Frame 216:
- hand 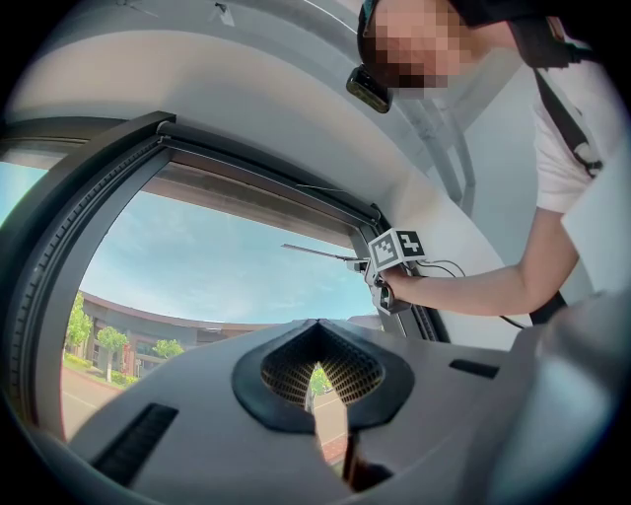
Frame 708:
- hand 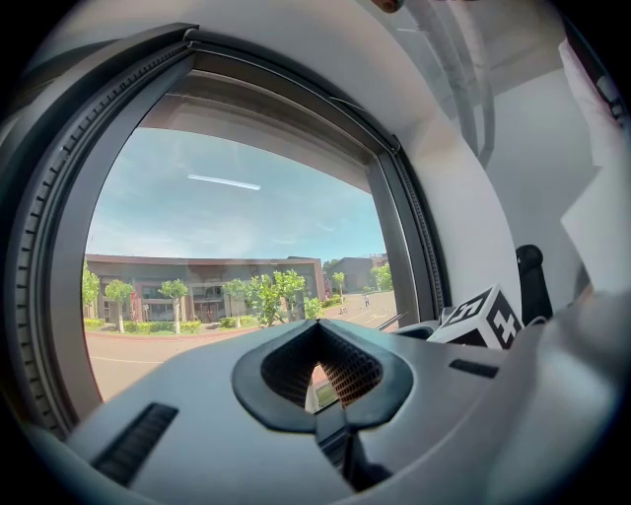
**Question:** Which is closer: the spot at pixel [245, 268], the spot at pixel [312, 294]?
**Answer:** The spot at pixel [245, 268]

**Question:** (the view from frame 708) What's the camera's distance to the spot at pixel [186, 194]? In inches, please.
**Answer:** About 10.7 inches

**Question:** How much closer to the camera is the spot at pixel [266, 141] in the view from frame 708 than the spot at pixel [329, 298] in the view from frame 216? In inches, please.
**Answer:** 5.6 inches

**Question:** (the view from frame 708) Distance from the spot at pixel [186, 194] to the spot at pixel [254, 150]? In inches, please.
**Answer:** About 9.0 inches

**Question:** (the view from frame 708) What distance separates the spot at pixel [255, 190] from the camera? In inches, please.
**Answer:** About 14.7 inches

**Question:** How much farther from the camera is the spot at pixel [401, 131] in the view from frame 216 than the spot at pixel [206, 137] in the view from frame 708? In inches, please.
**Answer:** 6.7 inches

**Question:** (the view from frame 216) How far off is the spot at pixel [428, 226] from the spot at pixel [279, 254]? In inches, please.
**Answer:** About 21.5 inches

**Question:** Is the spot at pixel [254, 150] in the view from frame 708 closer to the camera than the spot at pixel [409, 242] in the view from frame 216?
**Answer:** No

